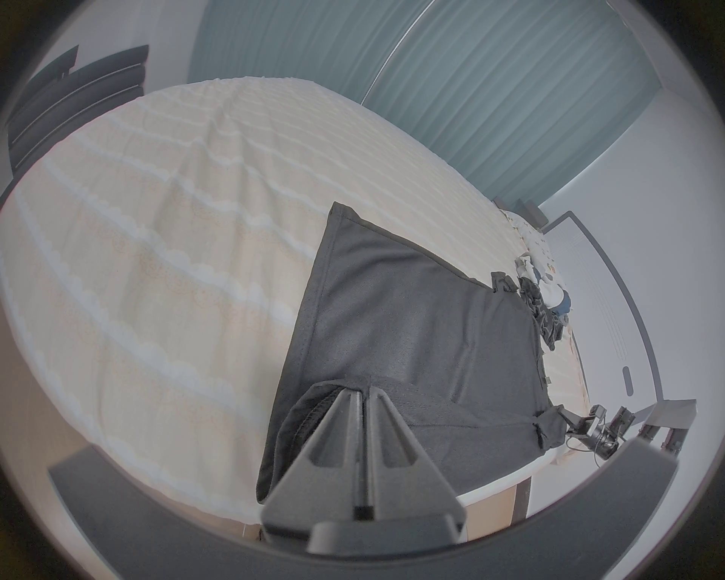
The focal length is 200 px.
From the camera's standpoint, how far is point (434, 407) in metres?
0.17

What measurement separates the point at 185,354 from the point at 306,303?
0.340 ft

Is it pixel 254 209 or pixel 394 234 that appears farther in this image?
pixel 394 234

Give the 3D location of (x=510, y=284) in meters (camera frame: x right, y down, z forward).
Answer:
(0.402, -0.015, 0.451)

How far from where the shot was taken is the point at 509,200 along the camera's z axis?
1.45m

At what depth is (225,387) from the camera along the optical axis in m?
0.11

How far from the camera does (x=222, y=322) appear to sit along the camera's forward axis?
12.8 cm

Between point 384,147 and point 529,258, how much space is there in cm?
69.2

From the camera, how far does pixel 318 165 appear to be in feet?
0.97

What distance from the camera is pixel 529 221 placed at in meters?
1.34

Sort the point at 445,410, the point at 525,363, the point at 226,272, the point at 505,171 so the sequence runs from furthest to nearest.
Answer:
the point at 505,171, the point at 525,363, the point at 445,410, the point at 226,272

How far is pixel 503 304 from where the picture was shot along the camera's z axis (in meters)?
0.38

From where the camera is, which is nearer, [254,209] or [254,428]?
[254,428]

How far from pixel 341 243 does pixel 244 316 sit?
13.1cm

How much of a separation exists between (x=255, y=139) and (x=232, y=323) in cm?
30.9

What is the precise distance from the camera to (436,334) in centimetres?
22.7

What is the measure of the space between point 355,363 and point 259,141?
1.187ft

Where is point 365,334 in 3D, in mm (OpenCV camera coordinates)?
(4, 43, 182)

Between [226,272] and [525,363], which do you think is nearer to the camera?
[226,272]

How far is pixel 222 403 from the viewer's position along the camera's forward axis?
10.3 cm

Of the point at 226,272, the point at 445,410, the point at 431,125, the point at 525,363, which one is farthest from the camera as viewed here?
the point at 431,125

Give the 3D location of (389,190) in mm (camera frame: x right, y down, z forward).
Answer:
(58, -203, 373)

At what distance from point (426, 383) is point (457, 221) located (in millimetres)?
465
